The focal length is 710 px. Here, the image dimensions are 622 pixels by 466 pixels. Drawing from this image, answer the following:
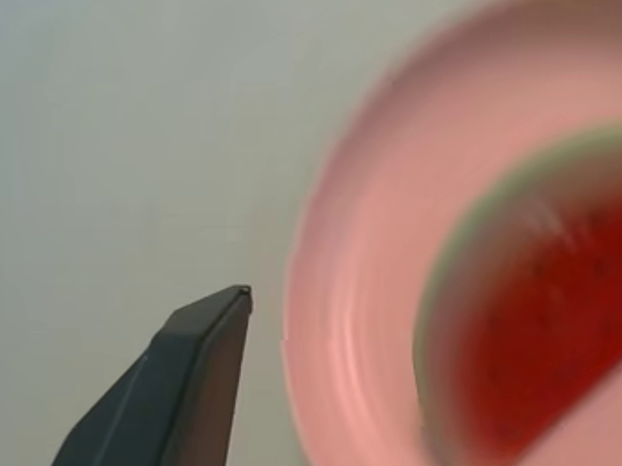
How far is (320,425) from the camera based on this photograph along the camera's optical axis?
257 mm

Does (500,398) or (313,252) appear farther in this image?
(313,252)

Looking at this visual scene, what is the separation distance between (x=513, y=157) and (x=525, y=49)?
3.7cm

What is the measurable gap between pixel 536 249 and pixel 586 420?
5.7 centimetres

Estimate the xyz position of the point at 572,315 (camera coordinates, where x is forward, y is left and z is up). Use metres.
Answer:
(0.206, -0.079, -0.025)

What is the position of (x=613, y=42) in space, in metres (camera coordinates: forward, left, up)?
(0.219, -0.096, 0.060)

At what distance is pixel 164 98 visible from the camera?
46.2 cm

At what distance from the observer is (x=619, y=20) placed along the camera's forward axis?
0.215m

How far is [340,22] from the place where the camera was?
355 mm

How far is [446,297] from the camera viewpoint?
24.0 centimetres

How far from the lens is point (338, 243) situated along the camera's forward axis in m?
0.279

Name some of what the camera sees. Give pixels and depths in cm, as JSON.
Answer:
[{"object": "wedge", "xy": [590, 301], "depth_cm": 20.4}]

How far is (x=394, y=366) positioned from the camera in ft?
0.812

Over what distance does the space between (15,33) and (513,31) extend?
488 mm

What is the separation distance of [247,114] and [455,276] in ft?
0.616

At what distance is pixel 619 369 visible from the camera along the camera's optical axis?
0.626 feet

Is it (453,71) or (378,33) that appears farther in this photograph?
(378,33)
